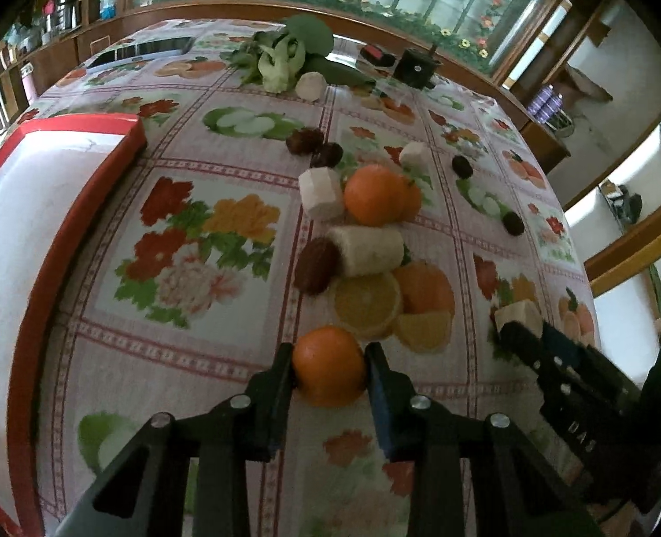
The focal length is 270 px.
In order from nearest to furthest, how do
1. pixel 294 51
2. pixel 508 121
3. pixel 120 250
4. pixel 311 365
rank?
1. pixel 311 365
2. pixel 120 250
3. pixel 294 51
4. pixel 508 121

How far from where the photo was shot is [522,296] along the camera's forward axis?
0.657 ft

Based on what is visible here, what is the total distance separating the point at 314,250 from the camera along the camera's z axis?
0.137 m

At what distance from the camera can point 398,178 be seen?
0.145 m

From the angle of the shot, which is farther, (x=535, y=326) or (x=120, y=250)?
(x=535, y=326)

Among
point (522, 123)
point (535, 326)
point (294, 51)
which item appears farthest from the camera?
point (522, 123)

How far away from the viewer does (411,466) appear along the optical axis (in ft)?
0.376

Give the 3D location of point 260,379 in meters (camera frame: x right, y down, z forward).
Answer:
(-0.025, 0.040, 0.089)

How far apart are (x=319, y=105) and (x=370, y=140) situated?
65 millimetres

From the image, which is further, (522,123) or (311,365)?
(522,123)

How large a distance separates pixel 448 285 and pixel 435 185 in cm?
10.1

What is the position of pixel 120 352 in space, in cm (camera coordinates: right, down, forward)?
(-10.4, 4.0, 9.9)

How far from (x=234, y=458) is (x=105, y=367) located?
3.80 inches

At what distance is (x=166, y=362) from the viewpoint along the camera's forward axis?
106mm

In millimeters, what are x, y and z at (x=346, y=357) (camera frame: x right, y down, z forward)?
(6, 34, 100)

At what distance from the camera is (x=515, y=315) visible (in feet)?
0.503

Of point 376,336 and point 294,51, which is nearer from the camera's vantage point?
point 376,336

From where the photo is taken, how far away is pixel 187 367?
0.109 m

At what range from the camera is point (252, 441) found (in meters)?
0.064

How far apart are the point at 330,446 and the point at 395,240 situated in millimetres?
113

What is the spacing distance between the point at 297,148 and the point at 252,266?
0.095 m

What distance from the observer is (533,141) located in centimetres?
98.7
